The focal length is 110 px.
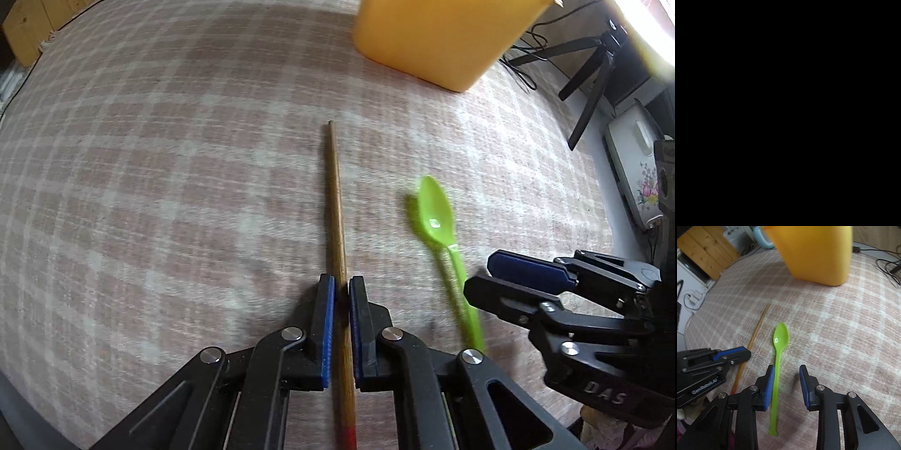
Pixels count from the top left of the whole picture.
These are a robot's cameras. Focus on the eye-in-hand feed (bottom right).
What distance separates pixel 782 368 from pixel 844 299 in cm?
14.4

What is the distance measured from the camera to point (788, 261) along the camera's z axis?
0.504ft

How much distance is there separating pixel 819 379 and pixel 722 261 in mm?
720

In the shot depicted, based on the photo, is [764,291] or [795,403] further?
[764,291]

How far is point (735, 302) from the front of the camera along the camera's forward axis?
246 millimetres

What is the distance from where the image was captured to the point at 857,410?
0.155ft

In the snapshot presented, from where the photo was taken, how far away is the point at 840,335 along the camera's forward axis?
0.432 feet

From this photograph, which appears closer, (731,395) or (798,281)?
(731,395)

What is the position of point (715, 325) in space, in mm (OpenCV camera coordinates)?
(-205, -37, 245)

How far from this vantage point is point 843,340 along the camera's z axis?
0.418ft

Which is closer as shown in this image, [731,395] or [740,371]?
[731,395]

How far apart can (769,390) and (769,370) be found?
27 millimetres

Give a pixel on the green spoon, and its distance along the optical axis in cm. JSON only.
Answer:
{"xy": [778, 363], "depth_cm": 14.4}

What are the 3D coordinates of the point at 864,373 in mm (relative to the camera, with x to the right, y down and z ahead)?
(94, 44, 103)

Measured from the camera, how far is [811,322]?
6.01 inches

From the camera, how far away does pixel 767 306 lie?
19.5cm

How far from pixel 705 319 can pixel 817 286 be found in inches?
14.94

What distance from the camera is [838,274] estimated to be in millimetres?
134
